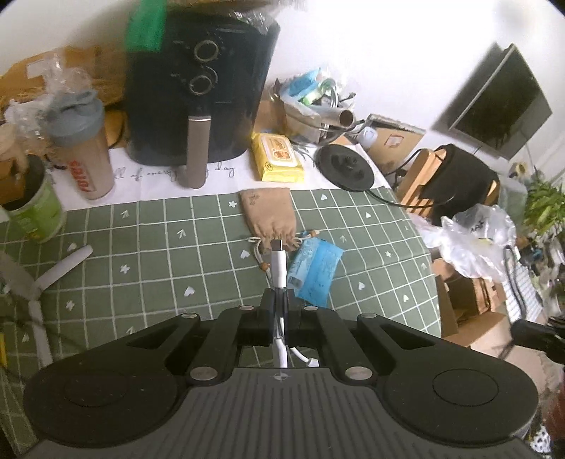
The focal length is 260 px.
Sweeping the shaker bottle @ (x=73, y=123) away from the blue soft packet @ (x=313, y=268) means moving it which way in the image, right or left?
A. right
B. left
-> B
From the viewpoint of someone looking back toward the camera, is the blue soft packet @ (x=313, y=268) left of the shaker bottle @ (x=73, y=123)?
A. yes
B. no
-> A
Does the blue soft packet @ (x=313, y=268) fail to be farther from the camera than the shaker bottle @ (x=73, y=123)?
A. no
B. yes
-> A
